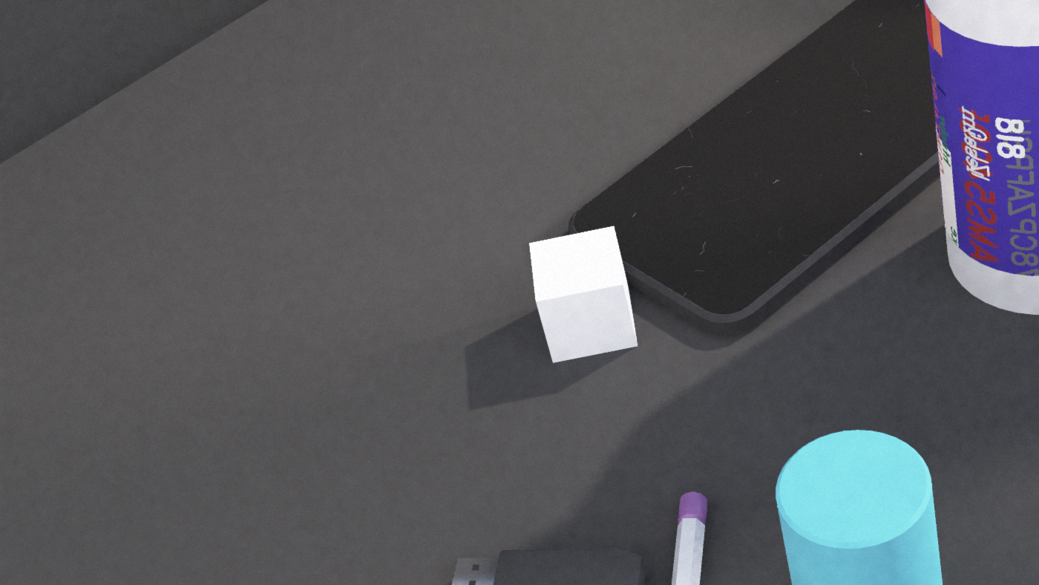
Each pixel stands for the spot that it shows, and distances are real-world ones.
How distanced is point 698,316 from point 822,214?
5.1 cm

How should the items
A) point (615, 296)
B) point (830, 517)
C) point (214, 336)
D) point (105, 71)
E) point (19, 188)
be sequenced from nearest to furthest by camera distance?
point (830, 517), point (615, 296), point (214, 336), point (19, 188), point (105, 71)

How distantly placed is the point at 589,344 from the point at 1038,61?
0.504 feet

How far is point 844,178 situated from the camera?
24.55 inches

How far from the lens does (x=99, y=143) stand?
72.8cm

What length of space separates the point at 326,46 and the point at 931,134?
0.226m

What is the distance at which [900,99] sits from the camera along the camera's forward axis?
2.113ft

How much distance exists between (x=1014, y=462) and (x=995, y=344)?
43 mm

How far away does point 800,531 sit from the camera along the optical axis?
0.466 m

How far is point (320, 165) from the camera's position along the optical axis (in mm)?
693

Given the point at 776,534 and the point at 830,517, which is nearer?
the point at 830,517

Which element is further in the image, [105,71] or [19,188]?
[105,71]

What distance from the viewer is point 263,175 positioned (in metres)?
0.696

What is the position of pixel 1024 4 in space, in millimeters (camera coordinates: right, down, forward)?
(122, -70, 507)

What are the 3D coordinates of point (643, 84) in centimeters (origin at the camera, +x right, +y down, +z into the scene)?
(4.1, -6.8, 68.9)

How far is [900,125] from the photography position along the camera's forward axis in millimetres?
636

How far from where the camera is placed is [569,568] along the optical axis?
0.538m

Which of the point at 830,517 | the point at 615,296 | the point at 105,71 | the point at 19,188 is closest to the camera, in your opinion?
the point at 830,517

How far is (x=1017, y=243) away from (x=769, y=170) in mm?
94

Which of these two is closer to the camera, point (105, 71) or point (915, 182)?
point (915, 182)

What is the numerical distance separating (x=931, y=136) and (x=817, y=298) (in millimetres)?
68

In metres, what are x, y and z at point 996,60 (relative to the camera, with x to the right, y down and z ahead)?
(0.119, -0.058, 0.522)

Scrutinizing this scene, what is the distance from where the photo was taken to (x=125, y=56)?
2.684 feet
